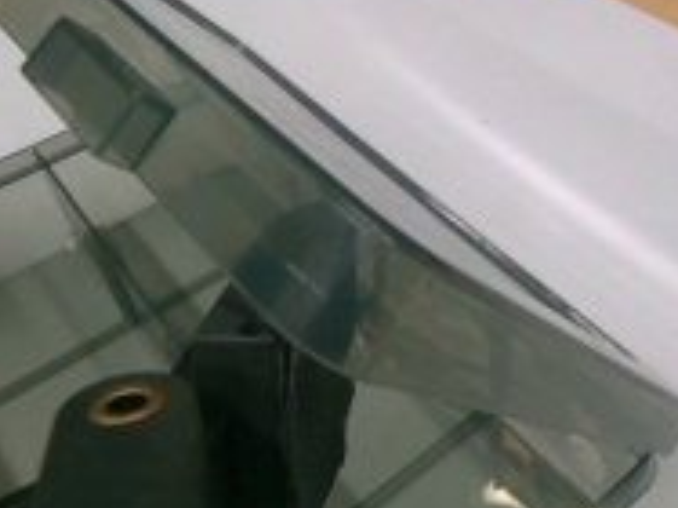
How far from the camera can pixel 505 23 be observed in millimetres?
357

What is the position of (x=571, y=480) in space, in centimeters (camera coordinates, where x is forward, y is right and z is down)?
(20.4, 6.1, 6.0)

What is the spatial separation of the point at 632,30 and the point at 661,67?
3.0cm

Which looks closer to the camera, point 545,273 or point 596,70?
point 545,273

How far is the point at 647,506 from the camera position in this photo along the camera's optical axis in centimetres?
19.9

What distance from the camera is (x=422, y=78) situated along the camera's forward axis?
33.5 centimetres

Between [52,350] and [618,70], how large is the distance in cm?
24.0

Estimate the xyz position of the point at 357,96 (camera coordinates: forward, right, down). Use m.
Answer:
(0.331, 0.008, -0.066)

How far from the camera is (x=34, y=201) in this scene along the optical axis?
27.0cm

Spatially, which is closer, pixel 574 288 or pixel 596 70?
pixel 574 288

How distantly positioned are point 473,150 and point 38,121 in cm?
17.8

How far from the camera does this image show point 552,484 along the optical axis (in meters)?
0.20

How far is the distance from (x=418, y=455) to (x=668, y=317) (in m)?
0.09

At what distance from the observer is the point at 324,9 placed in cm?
38.1

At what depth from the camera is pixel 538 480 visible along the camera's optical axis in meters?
0.20

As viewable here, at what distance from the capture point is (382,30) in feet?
1.19

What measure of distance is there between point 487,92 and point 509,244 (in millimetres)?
88

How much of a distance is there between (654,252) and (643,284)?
0.051 feet

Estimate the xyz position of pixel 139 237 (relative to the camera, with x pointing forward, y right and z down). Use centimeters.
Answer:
(28.7, -6.7, -0.6)

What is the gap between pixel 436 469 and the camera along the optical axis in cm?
21.2
